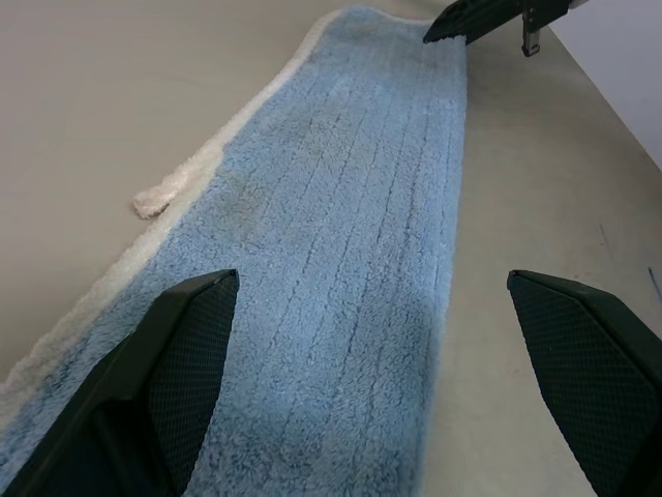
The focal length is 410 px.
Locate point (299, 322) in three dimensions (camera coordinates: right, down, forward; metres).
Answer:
(-0.009, 0.021, 0.119)

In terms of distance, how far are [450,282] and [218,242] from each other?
0.080 m

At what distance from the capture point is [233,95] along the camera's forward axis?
196 millimetres

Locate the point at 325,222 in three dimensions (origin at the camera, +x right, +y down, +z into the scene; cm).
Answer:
(-0.2, -1.0, 15.0)

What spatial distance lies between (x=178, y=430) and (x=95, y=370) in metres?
0.016

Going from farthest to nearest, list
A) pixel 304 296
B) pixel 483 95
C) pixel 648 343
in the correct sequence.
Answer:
1. pixel 483 95
2. pixel 304 296
3. pixel 648 343

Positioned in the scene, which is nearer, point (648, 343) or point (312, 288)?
point (648, 343)

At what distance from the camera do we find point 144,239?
131mm

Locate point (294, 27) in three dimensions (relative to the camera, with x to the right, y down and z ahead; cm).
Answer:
(-2.4, -14.4, 26.2)

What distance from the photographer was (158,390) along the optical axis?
0.061 m

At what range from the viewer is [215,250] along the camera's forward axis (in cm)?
13.1

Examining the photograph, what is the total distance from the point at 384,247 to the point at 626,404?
0.301ft

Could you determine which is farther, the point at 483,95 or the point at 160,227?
the point at 483,95

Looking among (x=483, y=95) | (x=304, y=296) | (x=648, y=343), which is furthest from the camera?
(x=483, y=95)

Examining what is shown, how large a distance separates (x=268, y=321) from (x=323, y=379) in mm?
23

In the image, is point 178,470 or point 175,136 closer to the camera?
point 178,470

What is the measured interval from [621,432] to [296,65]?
0.221 metres

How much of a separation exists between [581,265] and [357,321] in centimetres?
10.7

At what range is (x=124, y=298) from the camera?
113 mm

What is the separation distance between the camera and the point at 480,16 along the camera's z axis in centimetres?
23.8

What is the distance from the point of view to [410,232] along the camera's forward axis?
0.155 metres

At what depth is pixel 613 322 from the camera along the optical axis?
68 mm

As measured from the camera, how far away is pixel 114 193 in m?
0.146
